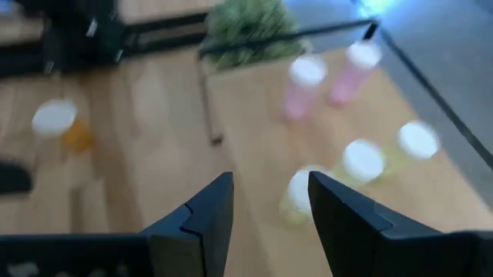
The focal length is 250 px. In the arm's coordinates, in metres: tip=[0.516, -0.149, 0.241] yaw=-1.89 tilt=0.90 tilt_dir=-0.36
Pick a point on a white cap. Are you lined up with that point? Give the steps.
White cap: pixel (418, 138)
Spot straight below the gripper: (256, 227)
Offset right in the picture: about 0.106 m
Offset up in the picture: about 0.049 m
Picture right, in the arm's axes = (cos(yaw), sin(yaw)) = (cos(-1.89), sin(-1.89)) = (-0.314, -0.949)
Picture up, in the arm's axes = (-sin(yaw), cos(yaw)) = (0.949, -0.314)
Move = offset right * picture right + offset up * picture up = 0.106 * (-0.314, -0.949) + 0.049 * (0.949, -0.314) = (0.013, -0.116) m
Target = tip + move = (0.516, -0.149) + (0.013, -0.116) = (0.529, -0.265) m
Distance to move = sqrt(0.013^2 + (-0.116)^2) = 0.117 m
Lined up (within 0.02 m)? 0.117 >= 0.02, so no
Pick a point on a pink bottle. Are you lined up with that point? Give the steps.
Pink bottle: pixel (306, 68)
Spot straight below the gripper: (256, 227)
Offset right in the picture: about 0.034 m
Offset up in the picture: about 0.105 m
Picture right, in the arm's axes = (cos(yaw), sin(yaw)) = (cos(-1.89), sin(-1.89)) = (-0.314, -0.949)
Picture up, in the arm's axes = (-sin(yaw), cos(yaw)) = (0.949, -0.314)
Move = offset right * picture right + offset up * picture up = 0.034 * (-0.314, -0.949) + 0.105 * (0.949, -0.314) = (0.089, -0.065) m
Target = tip + move = (0.516, -0.149) + (0.089, -0.065) = (0.605, -0.214) m
Distance to move = sqrt(0.089^2 + (-0.065)^2) = 0.110 m
Lined up (within 0.02 m)? 0.110 >= 0.02, so no
